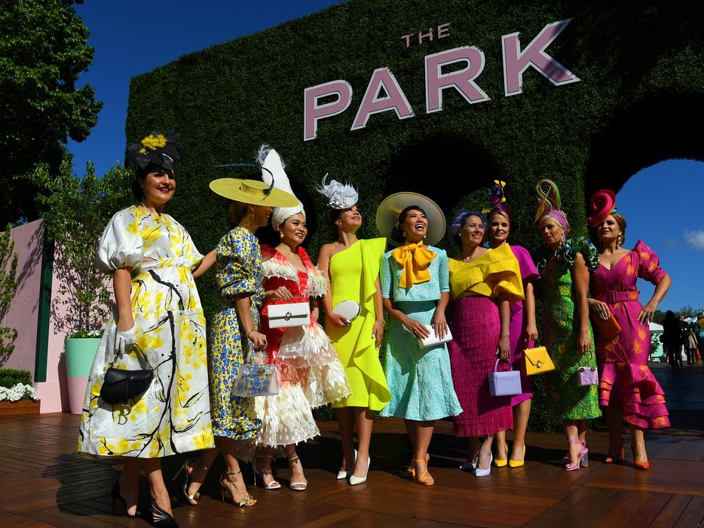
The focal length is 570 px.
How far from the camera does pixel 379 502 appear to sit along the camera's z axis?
116 inches

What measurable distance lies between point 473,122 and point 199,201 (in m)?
3.72

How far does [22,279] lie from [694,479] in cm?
880

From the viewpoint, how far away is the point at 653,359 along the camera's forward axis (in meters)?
21.7

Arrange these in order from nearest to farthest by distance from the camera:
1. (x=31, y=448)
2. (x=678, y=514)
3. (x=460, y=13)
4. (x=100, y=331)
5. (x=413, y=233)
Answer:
1. (x=678, y=514)
2. (x=413, y=233)
3. (x=31, y=448)
4. (x=460, y=13)
5. (x=100, y=331)

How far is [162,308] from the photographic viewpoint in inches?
104

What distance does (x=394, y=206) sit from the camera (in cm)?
382

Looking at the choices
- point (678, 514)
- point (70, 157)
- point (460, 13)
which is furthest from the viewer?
point (70, 157)

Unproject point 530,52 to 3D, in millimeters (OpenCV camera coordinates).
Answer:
(1747, -2077, 5639)

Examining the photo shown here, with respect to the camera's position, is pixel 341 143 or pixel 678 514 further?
pixel 341 143

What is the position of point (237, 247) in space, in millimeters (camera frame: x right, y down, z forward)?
(-589, -86, 2950)

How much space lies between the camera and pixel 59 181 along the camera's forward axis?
796 cm

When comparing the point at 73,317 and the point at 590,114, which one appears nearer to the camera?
the point at 590,114

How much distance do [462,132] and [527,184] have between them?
0.89 m

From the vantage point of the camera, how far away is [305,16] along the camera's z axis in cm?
718

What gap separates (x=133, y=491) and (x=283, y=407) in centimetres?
85

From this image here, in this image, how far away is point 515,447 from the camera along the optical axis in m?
3.82

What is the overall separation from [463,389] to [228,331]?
156cm

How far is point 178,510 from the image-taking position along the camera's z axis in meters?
2.87

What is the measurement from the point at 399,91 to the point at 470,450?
4070mm

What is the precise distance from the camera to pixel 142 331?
8.46 ft

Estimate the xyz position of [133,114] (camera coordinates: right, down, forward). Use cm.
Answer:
(-328, -225, 853)

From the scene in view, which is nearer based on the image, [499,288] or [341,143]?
[499,288]
